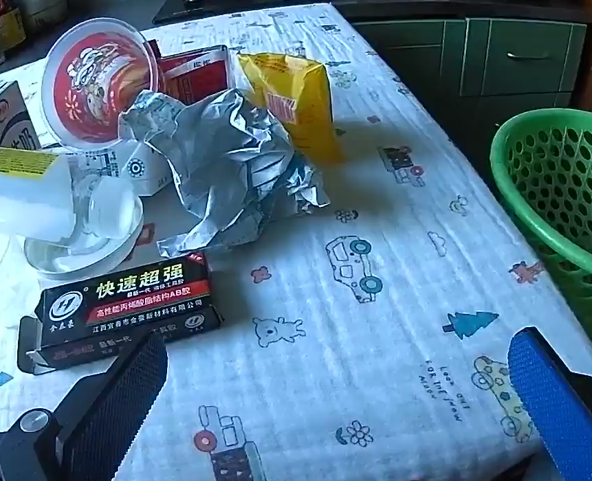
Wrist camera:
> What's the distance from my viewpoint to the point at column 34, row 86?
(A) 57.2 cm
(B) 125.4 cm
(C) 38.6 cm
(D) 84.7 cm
A
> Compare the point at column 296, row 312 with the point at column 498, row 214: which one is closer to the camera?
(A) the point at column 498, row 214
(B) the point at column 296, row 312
B
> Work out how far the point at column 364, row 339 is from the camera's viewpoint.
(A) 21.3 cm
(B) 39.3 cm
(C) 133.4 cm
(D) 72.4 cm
A
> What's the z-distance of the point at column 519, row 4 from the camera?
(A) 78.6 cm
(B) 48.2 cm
A
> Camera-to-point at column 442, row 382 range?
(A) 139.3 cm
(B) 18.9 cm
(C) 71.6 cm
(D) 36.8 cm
B
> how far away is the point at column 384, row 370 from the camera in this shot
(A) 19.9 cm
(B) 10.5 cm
A
